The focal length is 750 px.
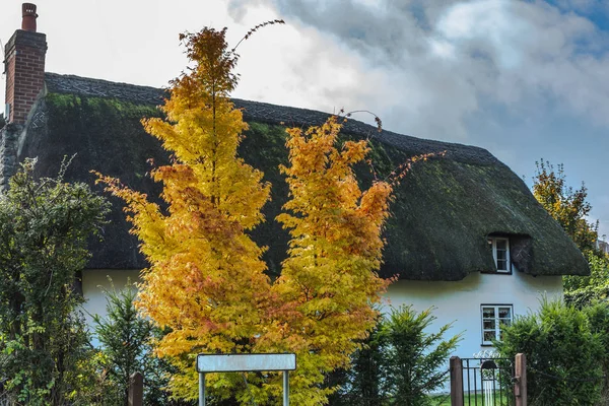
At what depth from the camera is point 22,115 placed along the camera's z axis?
16.1m

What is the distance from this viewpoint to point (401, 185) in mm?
19875

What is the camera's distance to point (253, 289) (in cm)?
909

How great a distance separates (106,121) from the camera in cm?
1633

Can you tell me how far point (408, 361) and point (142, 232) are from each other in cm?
475

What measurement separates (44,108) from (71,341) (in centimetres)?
824

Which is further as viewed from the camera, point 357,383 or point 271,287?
point 357,383

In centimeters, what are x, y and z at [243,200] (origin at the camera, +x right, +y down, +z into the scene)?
(-79, -3, 953)

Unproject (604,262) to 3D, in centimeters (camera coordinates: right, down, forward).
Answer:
(1154, 228, 2867)

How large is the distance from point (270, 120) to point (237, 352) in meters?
11.2

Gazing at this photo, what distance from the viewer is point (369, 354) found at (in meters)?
11.7

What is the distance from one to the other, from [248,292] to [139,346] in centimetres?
215

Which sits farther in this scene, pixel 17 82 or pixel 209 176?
pixel 17 82

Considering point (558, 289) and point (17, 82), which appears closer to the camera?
point (17, 82)

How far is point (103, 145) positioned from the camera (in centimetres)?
1552

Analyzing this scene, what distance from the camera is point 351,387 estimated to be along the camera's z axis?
457 inches

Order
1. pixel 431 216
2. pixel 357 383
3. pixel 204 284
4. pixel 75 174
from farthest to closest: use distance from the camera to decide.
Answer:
pixel 431 216
pixel 75 174
pixel 357 383
pixel 204 284

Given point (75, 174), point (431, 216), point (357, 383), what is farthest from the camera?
point (431, 216)

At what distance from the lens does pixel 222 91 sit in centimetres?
961

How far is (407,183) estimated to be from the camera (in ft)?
66.2

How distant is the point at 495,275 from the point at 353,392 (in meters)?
9.97

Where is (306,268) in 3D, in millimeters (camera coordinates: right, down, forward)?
(20, 855, 9734)

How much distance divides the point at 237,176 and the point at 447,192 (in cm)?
1257
